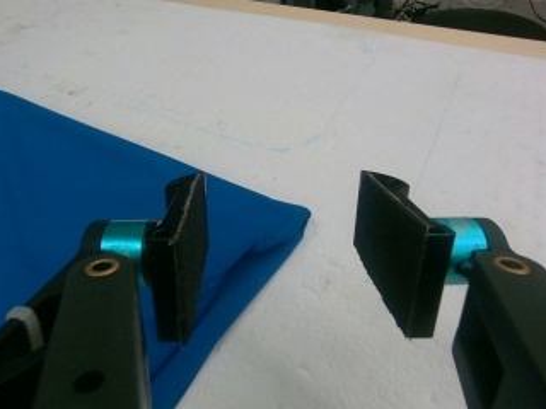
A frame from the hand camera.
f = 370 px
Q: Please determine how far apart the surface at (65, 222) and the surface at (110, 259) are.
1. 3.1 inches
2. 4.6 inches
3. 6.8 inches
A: 3
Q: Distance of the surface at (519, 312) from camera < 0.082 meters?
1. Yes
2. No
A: 1
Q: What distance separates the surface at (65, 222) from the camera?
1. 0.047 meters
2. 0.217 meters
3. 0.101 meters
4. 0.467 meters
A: 2
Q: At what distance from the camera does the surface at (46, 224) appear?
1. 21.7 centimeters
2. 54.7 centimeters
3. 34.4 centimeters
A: 1
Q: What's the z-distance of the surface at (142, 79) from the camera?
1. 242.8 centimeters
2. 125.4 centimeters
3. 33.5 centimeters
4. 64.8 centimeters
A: 3
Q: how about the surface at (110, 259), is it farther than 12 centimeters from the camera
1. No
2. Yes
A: 1
